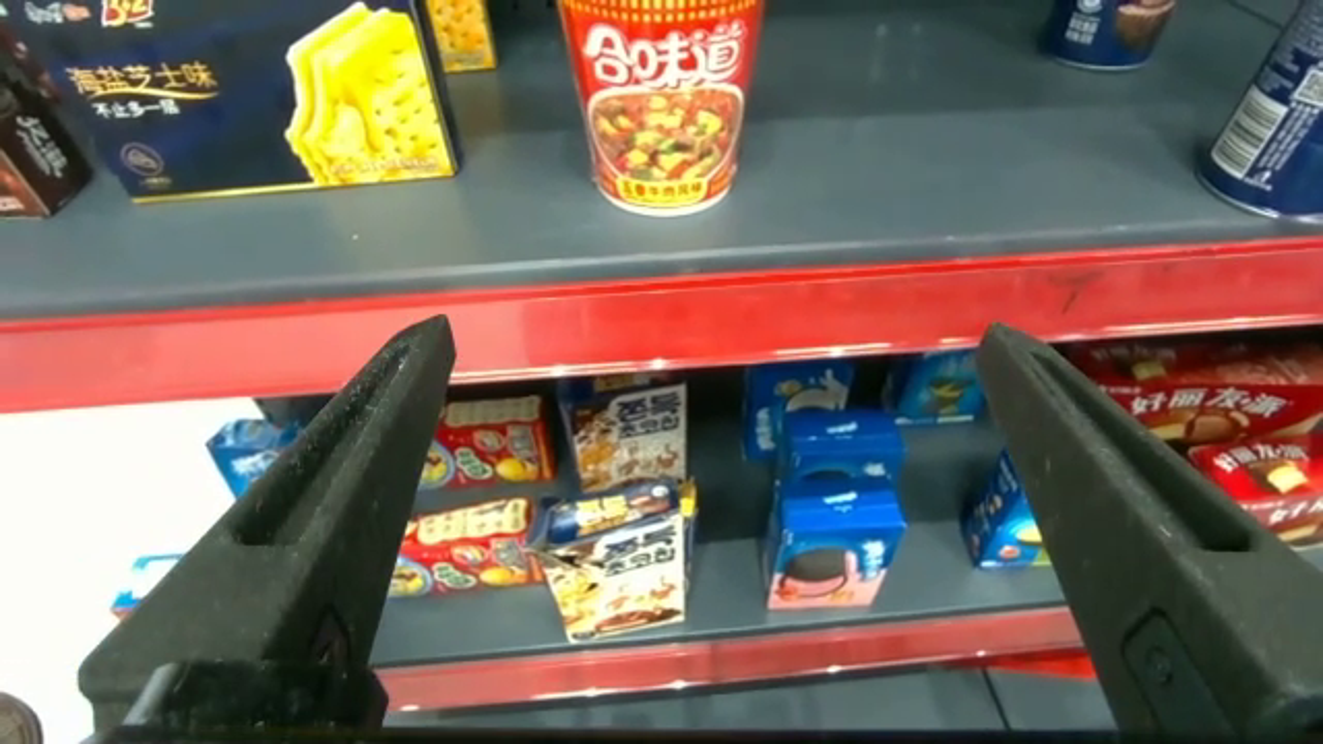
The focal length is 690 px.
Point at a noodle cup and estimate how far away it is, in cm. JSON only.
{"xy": [660, 102], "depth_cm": 27.3}
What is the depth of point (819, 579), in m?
0.584
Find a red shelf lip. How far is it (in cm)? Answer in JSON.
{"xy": [683, 311], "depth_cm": 29.7}
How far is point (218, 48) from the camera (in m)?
0.289
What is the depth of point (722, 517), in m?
0.679
